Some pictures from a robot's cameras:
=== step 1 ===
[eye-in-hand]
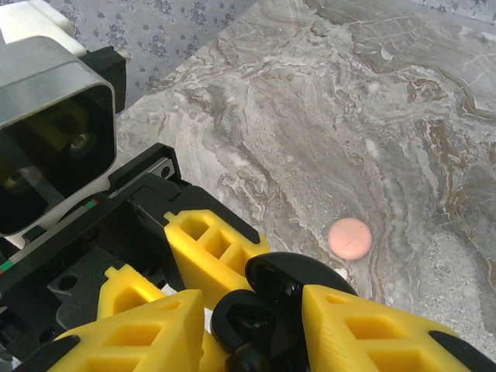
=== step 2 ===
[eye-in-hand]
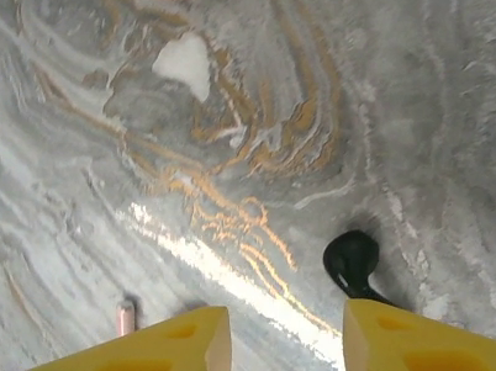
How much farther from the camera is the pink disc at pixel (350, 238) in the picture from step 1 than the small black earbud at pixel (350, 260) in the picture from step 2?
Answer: 20.9 cm
